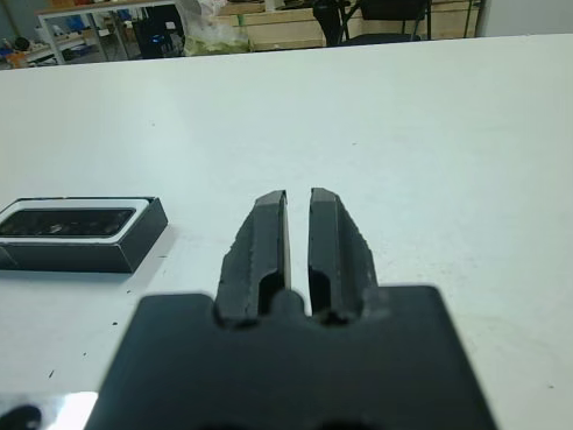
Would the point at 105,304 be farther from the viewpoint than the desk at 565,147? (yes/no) no
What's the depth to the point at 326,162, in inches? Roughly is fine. approx. 12 in
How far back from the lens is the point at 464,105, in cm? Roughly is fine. approx. 36 cm
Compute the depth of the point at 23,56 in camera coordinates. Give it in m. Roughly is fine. approx. 3.60 m
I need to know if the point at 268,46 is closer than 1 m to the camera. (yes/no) no
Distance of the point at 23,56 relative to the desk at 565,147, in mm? approx. 4714 mm
